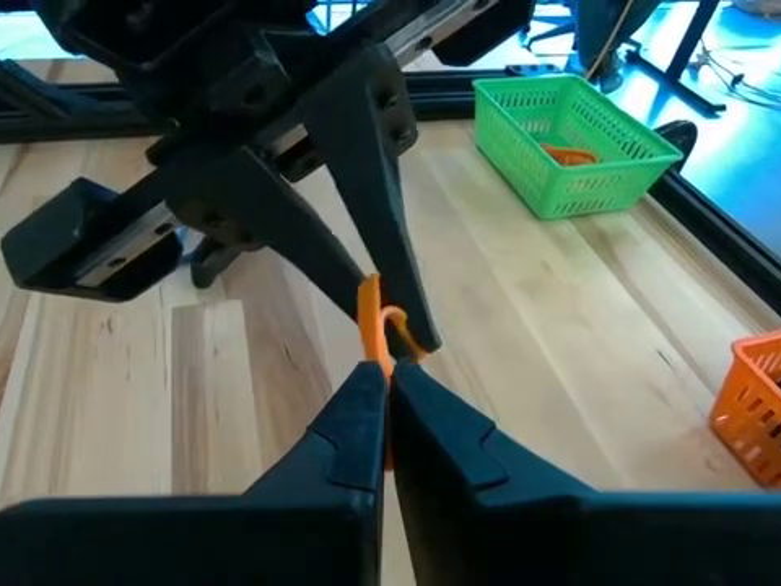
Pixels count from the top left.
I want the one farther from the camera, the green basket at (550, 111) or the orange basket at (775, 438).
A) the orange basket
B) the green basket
B)

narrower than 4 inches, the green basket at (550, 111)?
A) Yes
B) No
B)

